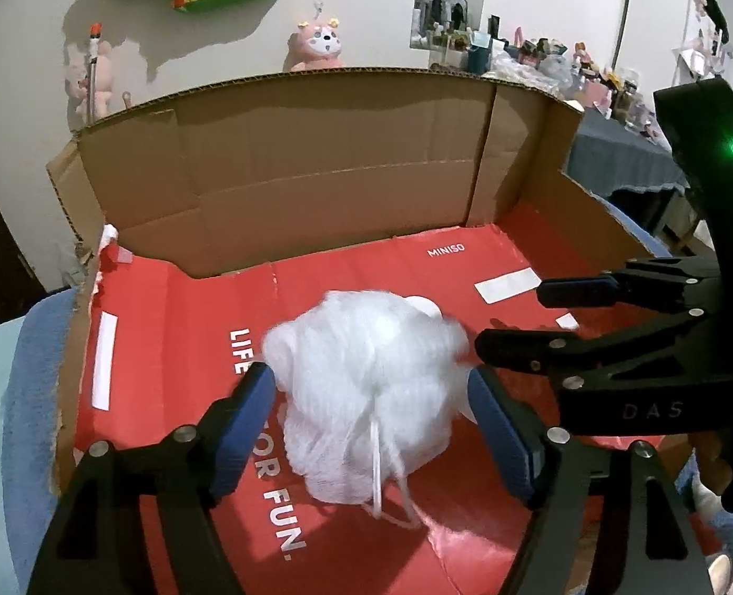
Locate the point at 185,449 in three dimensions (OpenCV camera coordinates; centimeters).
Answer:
(-4.5, 3.9, 6.6)

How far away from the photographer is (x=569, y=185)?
22.2 centimetres

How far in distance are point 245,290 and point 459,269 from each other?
16.3cm

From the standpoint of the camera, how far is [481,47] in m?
0.787

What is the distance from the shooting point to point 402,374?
115 millimetres

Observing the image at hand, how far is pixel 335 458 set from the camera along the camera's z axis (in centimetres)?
11.0

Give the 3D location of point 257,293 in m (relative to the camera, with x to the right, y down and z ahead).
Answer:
(-0.077, -0.003, 0.220)

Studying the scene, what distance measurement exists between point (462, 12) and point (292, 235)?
121.4 cm

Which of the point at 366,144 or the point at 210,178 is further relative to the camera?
the point at 366,144

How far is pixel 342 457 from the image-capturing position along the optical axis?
0.110m

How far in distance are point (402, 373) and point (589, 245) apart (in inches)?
8.30

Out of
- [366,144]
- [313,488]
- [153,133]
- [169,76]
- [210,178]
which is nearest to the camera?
[313,488]

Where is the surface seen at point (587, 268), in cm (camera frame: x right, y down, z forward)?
(18.4, -2.2, 22.5)

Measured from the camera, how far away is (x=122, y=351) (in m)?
0.142

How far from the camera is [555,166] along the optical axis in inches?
9.10

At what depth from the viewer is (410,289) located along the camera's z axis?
23.1cm

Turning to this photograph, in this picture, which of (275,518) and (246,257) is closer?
(275,518)

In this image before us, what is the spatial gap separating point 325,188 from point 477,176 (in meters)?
0.126

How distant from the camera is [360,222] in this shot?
0.241m

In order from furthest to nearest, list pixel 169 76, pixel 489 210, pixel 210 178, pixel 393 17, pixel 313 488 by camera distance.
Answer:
1. pixel 393 17
2. pixel 169 76
3. pixel 489 210
4. pixel 210 178
5. pixel 313 488

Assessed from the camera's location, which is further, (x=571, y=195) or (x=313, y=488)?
(x=571, y=195)

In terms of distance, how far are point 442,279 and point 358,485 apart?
6.58 inches

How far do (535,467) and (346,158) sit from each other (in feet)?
0.640
